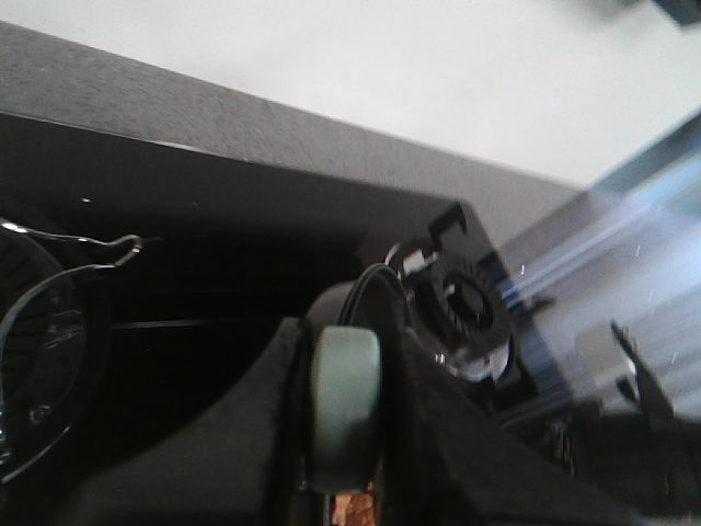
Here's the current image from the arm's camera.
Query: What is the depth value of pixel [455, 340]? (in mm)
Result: 502 millimeters.
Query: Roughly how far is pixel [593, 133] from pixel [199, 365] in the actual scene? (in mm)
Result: 774 millimeters or so.
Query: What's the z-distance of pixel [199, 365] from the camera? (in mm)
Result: It's 356 millimeters away.
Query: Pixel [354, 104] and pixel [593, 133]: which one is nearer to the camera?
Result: Pixel [354, 104] is nearer the lens.
